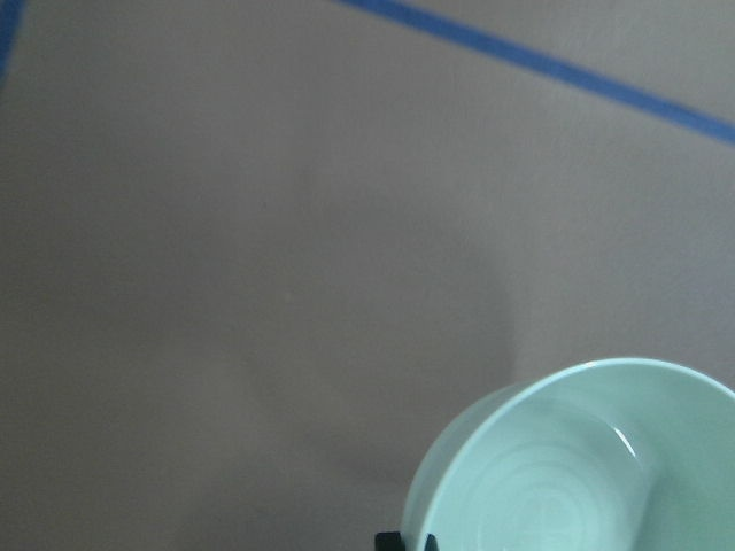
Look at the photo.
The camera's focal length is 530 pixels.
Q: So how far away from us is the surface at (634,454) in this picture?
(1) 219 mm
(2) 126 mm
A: (1) 219 mm
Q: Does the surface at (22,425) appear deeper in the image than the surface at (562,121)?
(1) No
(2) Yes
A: (1) No
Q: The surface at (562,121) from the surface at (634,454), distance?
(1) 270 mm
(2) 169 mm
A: (2) 169 mm
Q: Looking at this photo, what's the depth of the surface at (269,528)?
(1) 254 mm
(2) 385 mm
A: (1) 254 mm
